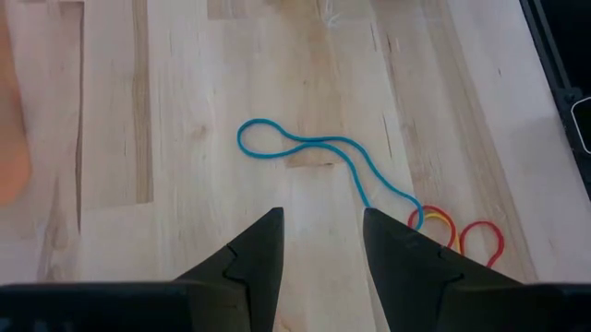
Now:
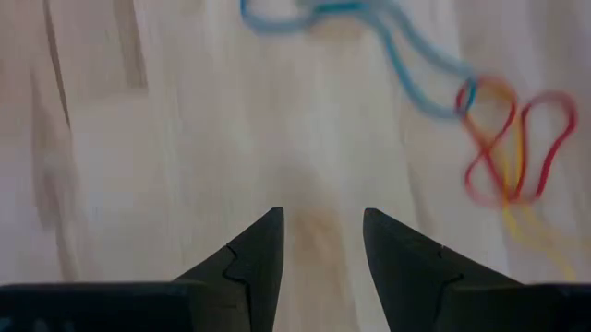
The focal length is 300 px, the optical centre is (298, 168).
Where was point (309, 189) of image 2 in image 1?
[284, 296]
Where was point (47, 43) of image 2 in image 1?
[74, 160]
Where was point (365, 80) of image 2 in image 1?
[335, 203]
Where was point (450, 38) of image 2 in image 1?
[403, 171]
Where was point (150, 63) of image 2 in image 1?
[158, 180]
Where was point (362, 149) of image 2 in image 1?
[331, 262]
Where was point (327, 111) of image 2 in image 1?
[303, 228]
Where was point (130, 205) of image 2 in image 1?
hidden
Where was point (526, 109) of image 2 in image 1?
[464, 232]
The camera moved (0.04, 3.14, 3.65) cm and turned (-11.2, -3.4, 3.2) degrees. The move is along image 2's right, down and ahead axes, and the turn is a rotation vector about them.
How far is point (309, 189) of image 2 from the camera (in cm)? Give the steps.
Match in image 1: (284, 296)
Lens distortion: small
Corrected for the turn = (284, 296) rotated by (11.2, 3.4, -3.2) degrees = (307, 231)
Shift in y = 231 - 189 = 42 px
Pixels from centre = 231 - 168 = 63 px
Depth = (focal length × move down - pixels from centre × move ahead) / shift = (300 × 3.14 - 63 × 3.65) / 42 = (942 - 229.95) / 42 = 712.05 / 42 = 17.0 cm
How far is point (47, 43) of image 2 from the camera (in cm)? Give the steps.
Match in image 1: (74, 160)
Lens distortion: small
Corrected for the turn = (74, 160) rotated by (11.2, 3.4, -3.2) degrees = (95, 114)
Shift in y = 114 - 43 = 71 px
Pixels from centre = 114 - 168 = -54 px
Depth = (focal length × move down - pixels from centre × move ahead) / shift = (300 × 3.14 - (-54) × 3.65) / 71 = (942 - (-197.1)) / 71 = 1139.1 / 71 = 16.0 cm
